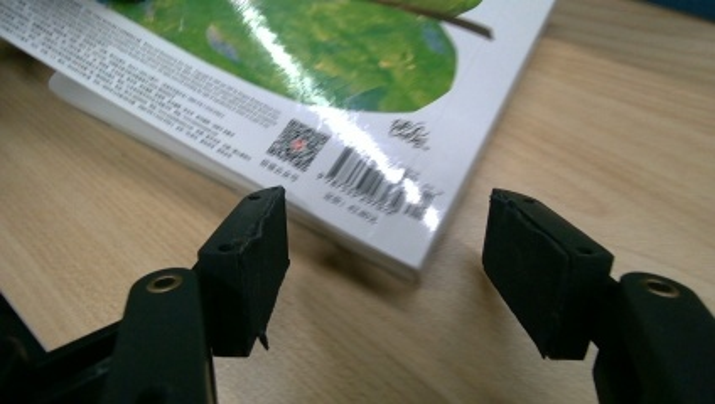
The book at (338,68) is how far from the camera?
That's 5.0 in.
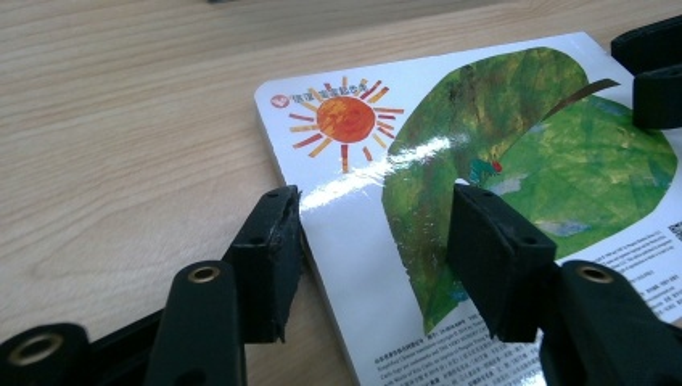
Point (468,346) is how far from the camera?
That's 3.4 in.
